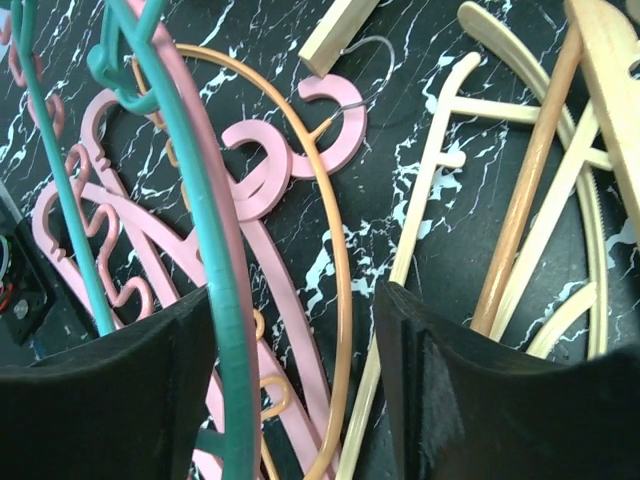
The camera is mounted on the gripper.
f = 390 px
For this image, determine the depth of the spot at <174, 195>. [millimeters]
345

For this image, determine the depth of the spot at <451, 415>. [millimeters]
76

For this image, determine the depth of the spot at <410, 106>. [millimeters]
261

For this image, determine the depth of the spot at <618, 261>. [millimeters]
197

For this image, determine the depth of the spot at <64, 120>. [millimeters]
442

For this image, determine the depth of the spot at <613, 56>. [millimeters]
183

